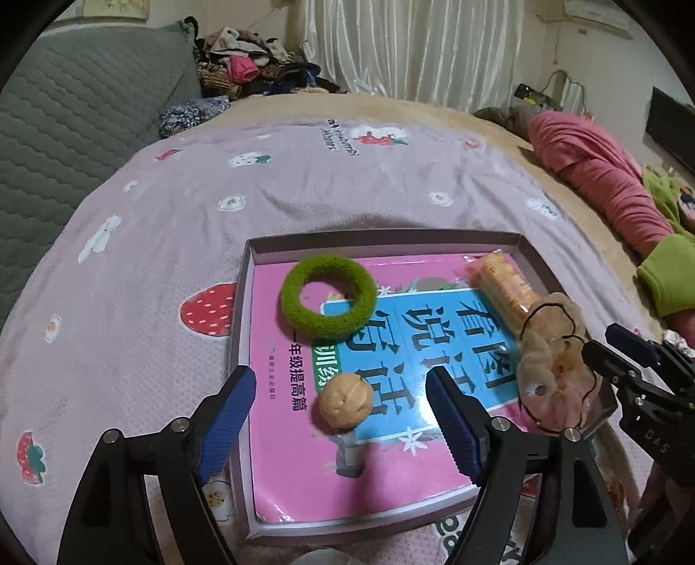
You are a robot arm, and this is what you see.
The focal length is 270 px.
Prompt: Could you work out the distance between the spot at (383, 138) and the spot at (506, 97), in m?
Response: My estimate is 2.836m.

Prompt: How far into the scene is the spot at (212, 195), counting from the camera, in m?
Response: It's about 0.311m away.

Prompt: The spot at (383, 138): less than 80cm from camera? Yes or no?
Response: Yes

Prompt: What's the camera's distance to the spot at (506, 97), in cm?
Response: The camera is 187.8cm from the spot at (506, 97).

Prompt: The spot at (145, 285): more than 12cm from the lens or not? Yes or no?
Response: Yes

